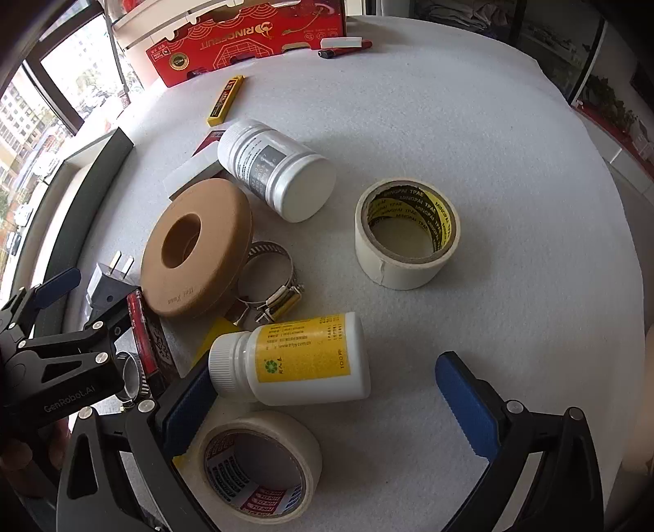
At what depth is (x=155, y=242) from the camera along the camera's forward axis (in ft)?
0.416

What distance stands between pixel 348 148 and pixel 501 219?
0.112 meters

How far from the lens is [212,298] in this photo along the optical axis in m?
0.109

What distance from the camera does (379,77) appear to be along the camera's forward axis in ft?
0.615

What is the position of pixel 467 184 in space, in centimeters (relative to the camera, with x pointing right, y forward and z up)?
(9.1, 13.9, 6.3)

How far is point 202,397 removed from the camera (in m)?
0.083

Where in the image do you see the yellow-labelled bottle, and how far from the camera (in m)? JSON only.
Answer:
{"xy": [294, 360], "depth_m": 0.083}

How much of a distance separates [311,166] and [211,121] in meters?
0.152

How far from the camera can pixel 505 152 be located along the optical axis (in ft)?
0.484

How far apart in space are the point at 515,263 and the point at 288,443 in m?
0.150

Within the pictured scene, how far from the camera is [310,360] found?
0.269 feet

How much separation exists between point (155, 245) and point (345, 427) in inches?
5.76

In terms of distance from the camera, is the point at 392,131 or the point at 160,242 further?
the point at 392,131

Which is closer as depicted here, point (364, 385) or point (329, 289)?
point (364, 385)

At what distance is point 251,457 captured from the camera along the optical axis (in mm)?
103

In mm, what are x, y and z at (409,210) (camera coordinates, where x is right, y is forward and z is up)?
(43, 127, 37)

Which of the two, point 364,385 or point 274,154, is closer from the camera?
point 364,385

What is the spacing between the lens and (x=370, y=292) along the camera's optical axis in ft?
0.409
